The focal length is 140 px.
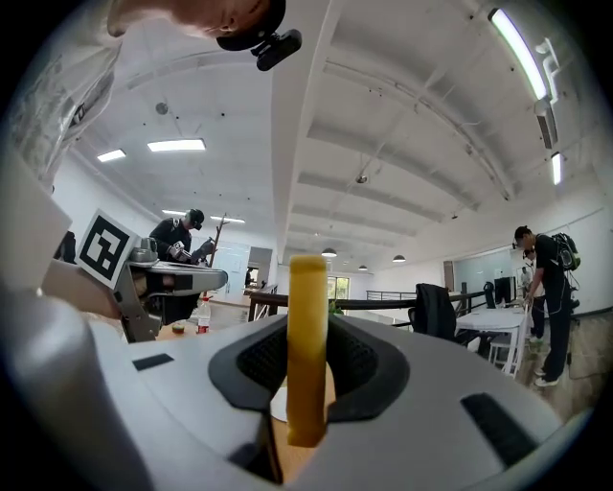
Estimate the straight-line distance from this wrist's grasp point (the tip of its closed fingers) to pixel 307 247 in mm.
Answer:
7476

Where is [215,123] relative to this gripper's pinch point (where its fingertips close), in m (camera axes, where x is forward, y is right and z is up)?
(1.834, -1.758, 2.323)

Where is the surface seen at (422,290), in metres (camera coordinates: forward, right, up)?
(1.059, 0.994, -0.396)

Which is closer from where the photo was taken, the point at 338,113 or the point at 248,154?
the point at 338,113

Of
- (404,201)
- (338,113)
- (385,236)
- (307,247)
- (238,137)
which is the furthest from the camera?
(307,247)

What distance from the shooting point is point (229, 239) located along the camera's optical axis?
17.382 ft

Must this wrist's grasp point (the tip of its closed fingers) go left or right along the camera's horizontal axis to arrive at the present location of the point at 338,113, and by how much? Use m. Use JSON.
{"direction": "right", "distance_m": 0.461}

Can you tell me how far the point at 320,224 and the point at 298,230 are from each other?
96.3 centimetres

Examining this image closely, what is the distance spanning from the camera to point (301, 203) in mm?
4601

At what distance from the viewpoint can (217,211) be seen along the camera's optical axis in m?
5.330

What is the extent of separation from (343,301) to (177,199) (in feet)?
23.073

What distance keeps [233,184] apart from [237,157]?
1144mm

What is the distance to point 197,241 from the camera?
4956 millimetres

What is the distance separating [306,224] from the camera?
580.5 centimetres

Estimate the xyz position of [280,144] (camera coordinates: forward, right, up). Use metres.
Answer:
(1.005, -0.235, 0.798)

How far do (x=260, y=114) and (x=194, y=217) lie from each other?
6.667 ft

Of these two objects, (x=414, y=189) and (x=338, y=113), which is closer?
(x=338, y=113)

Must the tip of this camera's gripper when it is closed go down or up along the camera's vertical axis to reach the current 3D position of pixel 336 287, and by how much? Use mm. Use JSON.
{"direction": "down", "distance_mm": 2294}

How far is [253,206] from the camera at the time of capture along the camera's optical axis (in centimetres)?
495.0

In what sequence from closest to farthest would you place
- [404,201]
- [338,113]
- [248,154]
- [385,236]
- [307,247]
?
[338,113] < [248,154] < [404,201] < [385,236] < [307,247]

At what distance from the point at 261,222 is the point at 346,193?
11.878 ft

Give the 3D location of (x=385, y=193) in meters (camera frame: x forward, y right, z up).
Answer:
(3.662, 2.111, 1.445)

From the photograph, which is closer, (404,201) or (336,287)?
(404,201)

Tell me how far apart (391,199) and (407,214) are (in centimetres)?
109.4

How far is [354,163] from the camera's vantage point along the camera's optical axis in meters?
2.830

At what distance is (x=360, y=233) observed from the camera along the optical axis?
6077 millimetres

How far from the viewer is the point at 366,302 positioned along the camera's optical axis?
1.099 m
